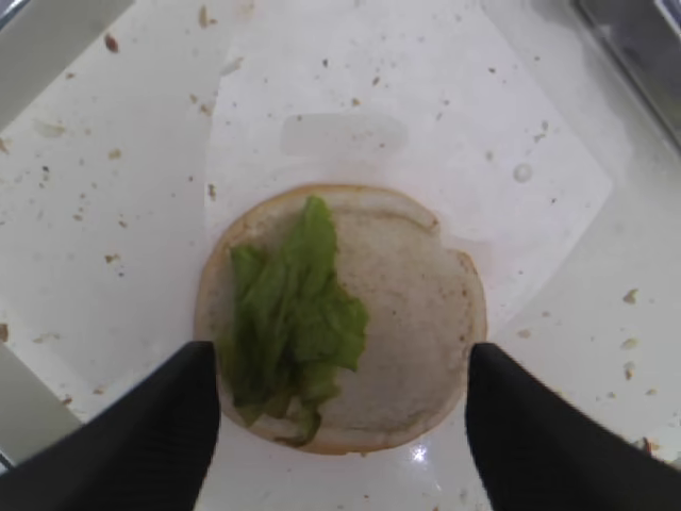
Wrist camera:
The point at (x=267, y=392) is 1 inch above the table.
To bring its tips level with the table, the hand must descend 2 inches.
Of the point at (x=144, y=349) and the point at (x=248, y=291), the point at (x=248, y=291) is higher.
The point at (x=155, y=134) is 0 inches above the table.
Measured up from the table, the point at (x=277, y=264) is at 1 inch.
